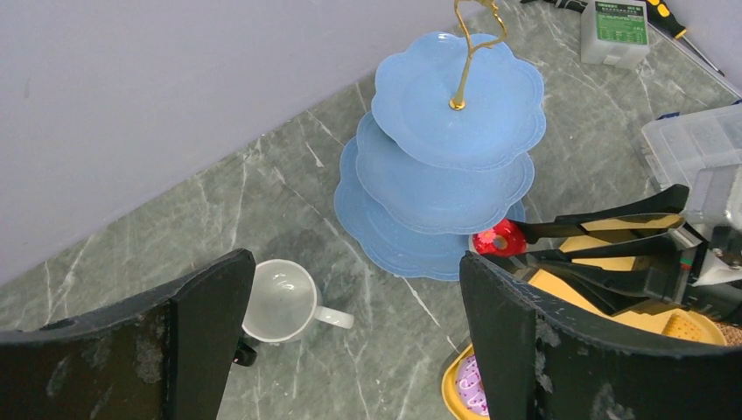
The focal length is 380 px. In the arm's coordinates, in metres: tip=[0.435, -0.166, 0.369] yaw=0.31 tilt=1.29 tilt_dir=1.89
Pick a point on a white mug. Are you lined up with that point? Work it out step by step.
White mug: pixel (284, 305)
Spot straight below the gripper: (369, 336)
Offset right in the image ≈ -0.104 m
Offset up in the image ≈ 0.032 m
Image right, in the arm's axes = (cos(yaw), sin(yaw)) = (cos(0.31), sin(0.31)) = (0.952, 0.305)
Image up, in the arm's axes = (-sin(yaw), cos(yaw)) = (-0.305, 0.952)
Move = offset right × image right + offset up × image up = -0.104 × (0.952, 0.305) + 0.032 × (-0.305, 0.952) = (-0.109, -0.001) m
Target = tip + move = (0.435, -0.166) + (-0.109, -0.001) = (0.326, -0.167) m
Length of the move = √((-0.109)² + (-0.001)²) = 0.109 m
Lined up (within 0.02 m)? 0.109 ≥ 0.02, so no
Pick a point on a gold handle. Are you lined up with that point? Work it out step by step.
Gold handle: pixel (457, 102)
Spot straight below the gripper: (369, 336)
Offset right in the image ≈ 0.081 m
Offset up in the image ≈ 0.186 m
Image right, in the arm's axes = (cos(yaw), sin(yaw)) = (cos(0.31), sin(0.31)) = (0.952, 0.305)
Image up, in the arm's axes = (-sin(yaw), cos(yaw)) = (-0.305, 0.952)
Move = offset right × image right + offset up × image up = 0.081 × (0.952, 0.305) + 0.186 × (-0.305, 0.952) = (0.020, 0.202) m
Target = tip + move = (0.435, -0.166) + (0.020, 0.202) = (0.455, 0.036) m
Length of the move = √(0.020² + 0.202²) = 0.203 m
Lined up (within 0.02 m)? 0.203 ≥ 0.02, so no
